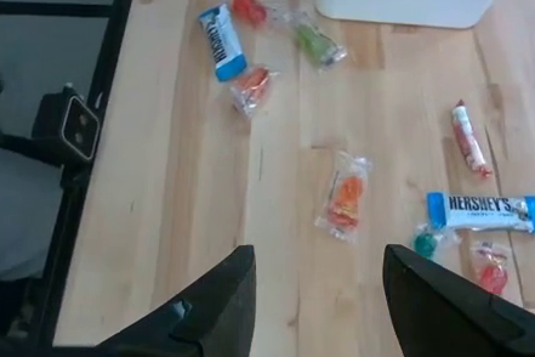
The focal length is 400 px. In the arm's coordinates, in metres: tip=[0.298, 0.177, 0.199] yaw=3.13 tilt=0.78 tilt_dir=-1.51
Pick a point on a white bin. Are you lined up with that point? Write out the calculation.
White bin: pixel (438, 5)
Going straight down, the gripper lands at: (325, 334)
Offset right in the picture ≈ 0.119 m
Offset up in the picture ≈ 0.305 m
Picture right, in the arm's axes = (cos(yaw), sin(yaw)) = (cos(3.13), sin(3.13)) = (-1.000, 0.012)
Picture up, in the arm's axes = (-sin(yaw), cos(yaw)) = (-0.012, -1.000)
Move = offset right * picture right + offset up * picture up = 0.119 * (-1.000, 0.012) + 0.305 * (-0.012, -1.000) = (-0.123, -0.304) m
Goal = tip + move = (0.298, 0.177) + (-0.123, -0.304) = (0.175, -0.127) m
Distance to move = sqrt((-0.123)^2 + (-0.304)^2) = 0.328 m
Lined up (within 0.02 m)? 0.328 >= 0.02, so no
